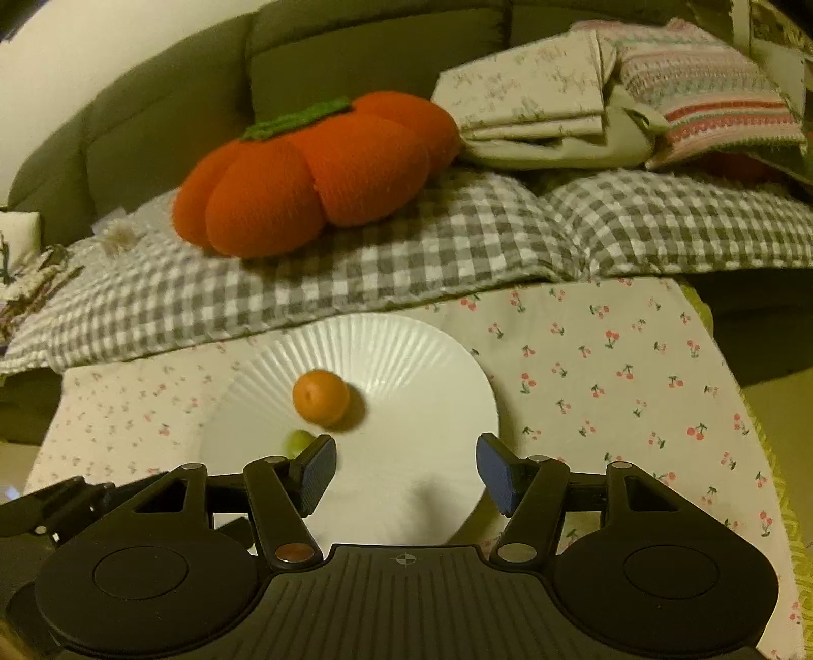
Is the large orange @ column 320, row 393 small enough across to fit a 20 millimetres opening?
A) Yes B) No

B) No

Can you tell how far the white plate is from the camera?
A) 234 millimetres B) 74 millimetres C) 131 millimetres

A) 234 millimetres

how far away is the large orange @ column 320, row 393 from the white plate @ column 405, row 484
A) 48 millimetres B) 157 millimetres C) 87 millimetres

C) 87 millimetres

